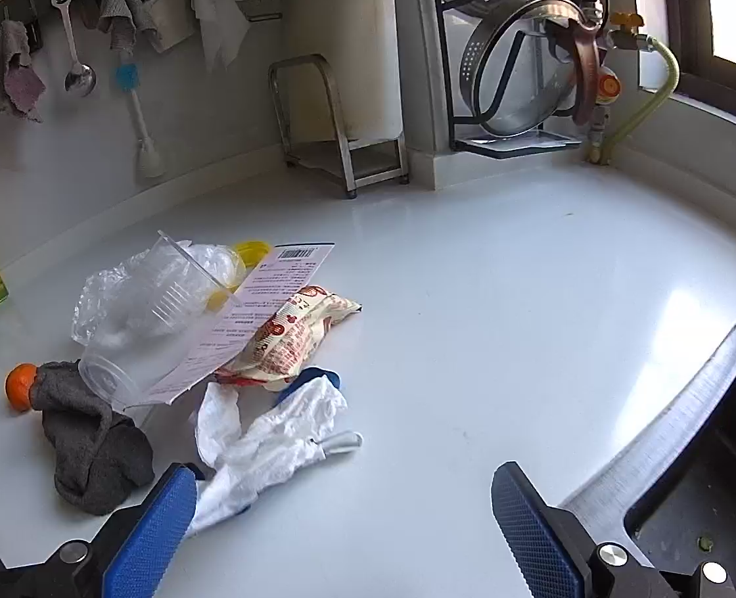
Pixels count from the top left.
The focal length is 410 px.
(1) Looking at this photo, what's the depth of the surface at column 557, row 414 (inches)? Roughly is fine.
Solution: About 7in
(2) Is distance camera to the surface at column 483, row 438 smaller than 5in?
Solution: No
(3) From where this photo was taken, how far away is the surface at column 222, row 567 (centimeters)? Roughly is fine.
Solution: About 13cm
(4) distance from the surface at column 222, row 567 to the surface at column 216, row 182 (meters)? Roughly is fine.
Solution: About 0.55m
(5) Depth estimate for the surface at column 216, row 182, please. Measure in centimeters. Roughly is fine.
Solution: About 57cm
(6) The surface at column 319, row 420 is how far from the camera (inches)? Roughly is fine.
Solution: About 7in
